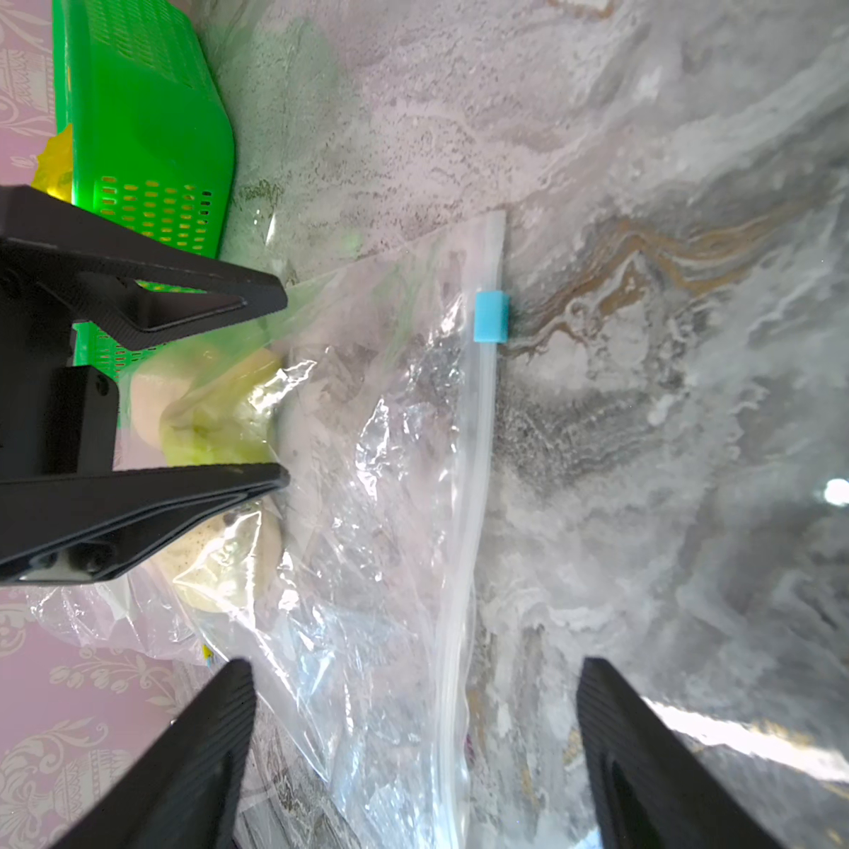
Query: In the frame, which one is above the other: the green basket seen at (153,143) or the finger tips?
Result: the green basket seen at (153,143)
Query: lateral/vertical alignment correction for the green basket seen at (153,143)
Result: left 0.164 m, up 0.098 m
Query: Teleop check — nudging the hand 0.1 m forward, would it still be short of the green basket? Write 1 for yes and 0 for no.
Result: 1
